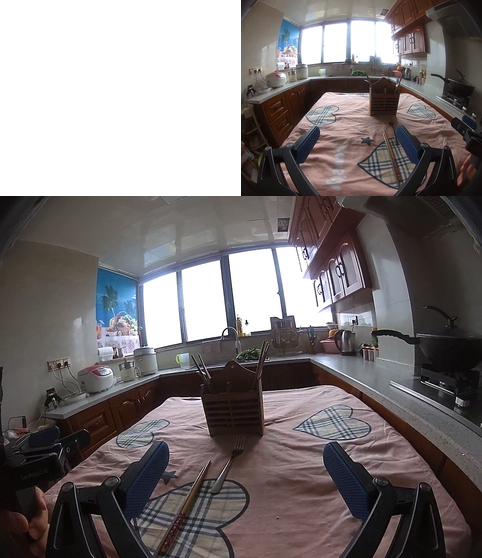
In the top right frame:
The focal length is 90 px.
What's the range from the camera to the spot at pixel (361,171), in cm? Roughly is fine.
18 centimeters
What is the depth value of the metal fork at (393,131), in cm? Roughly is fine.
33 centimeters
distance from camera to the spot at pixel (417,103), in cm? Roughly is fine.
58 centimeters
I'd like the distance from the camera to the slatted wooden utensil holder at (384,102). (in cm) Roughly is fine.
44 centimeters
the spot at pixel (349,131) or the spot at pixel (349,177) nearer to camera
the spot at pixel (349,177)
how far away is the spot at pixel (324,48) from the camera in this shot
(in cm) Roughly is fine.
201 centimeters
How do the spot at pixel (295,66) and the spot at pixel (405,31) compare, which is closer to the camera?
the spot at pixel (405,31)
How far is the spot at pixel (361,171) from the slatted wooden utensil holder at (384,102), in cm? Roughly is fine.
33 centimeters
